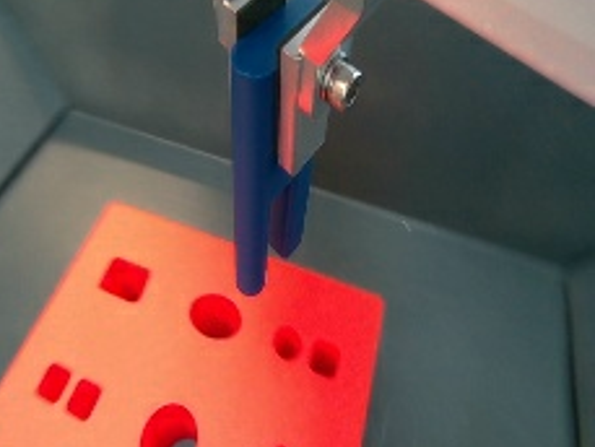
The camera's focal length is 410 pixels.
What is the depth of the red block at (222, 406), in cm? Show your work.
Physical size ≈ 23.3 cm
Edges: (8, 370), (362, 431)
Size in the image = √((362 − 8)² + (431 − 370)²) = 359 px
Depth = focal length × physical size ÷ size in the image = 410 × 23.3 ÷ 359 = 26.6 cm
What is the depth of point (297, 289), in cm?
29.2
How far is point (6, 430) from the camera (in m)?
0.25
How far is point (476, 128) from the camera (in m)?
0.32
